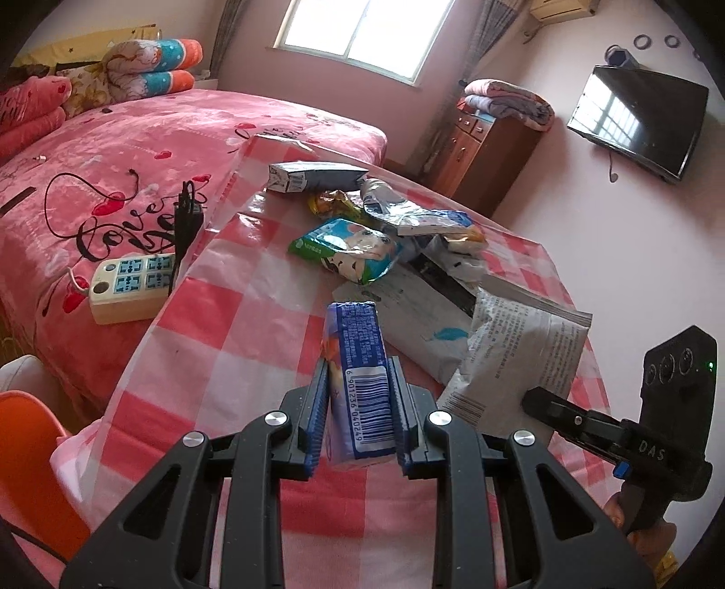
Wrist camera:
Query: What distance is there between point (517, 109) and point (455, 361)?
(1) 1566 mm (2) 920 mm
Result: (1)
Query: How far is it from point (267, 252) over to point (324, 139)?
(1) 2130 mm (2) 832 mm (3) 1331 mm
Result: (2)
Query: Please tell me whether point (324, 139) or point (307, 120) is farther from the camera.
(1) point (324, 139) (2) point (307, 120)
Result: (2)
Query: At what distance from the camera does point (267, 252) appear?
(1) 253 mm (2) 406 mm (3) 158 mm (4) 99 mm
Result: (1)
Query: What is the distance between the camera and point (517, 109)?
(1) 1066 mm (2) 1777 mm (3) 4942 mm (4) 2964 mm
Result: (1)
Query: If I'm looking through this camera, how far away is point (455, 361)?
(1) 85 mm (2) 136 mm (3) 216 mm
Result: (3)
Query: Please tell me the depth of point (283, 155) as seen from the camera.
(1) 1229 mm (2) 404 mm (3) 704 mm (4) 231 mm
Result: (2)
